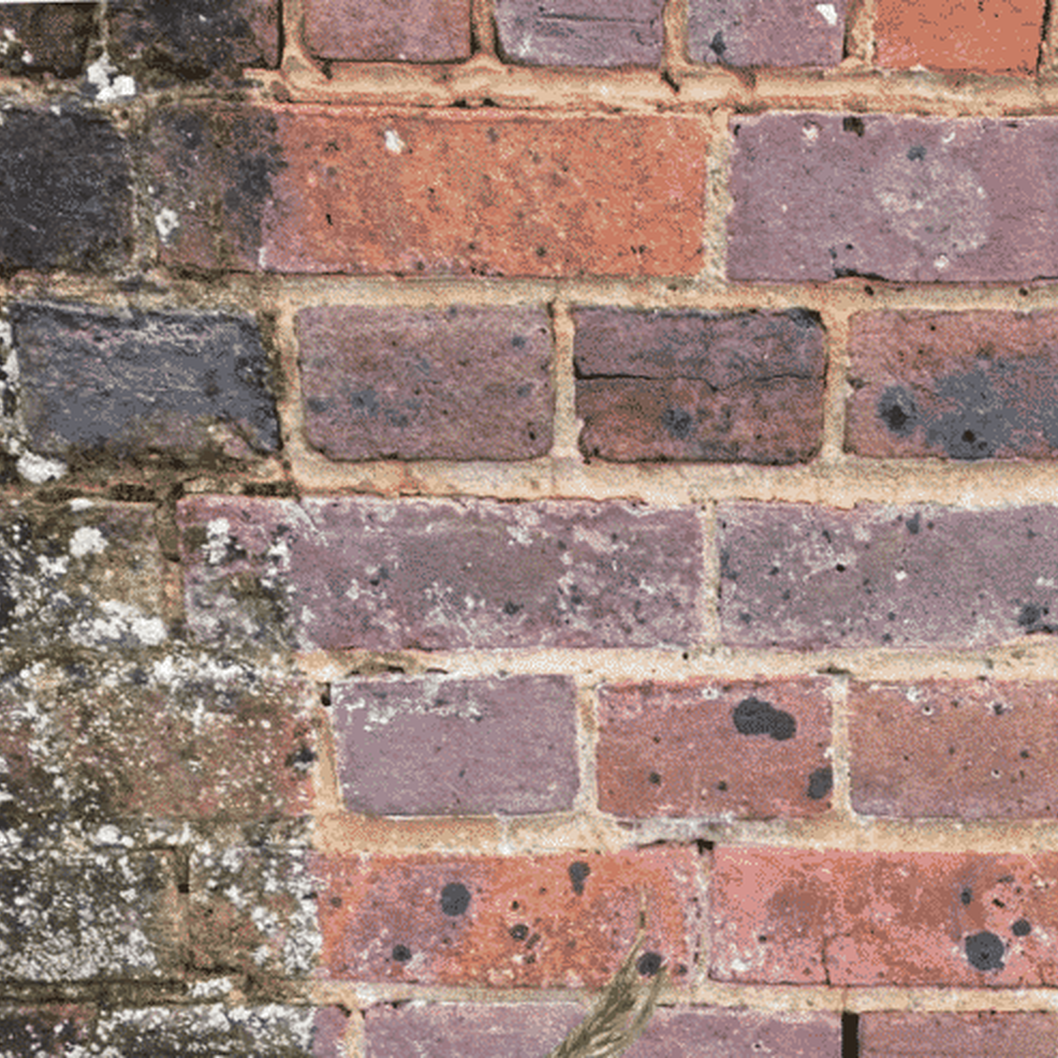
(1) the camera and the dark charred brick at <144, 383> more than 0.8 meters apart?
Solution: No
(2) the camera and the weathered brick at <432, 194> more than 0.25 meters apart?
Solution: Yes
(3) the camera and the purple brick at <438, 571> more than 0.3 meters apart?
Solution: Yes
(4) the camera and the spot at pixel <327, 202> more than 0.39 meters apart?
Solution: Yes
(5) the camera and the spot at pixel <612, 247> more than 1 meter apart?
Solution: No
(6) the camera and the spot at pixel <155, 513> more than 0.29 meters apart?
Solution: Yes
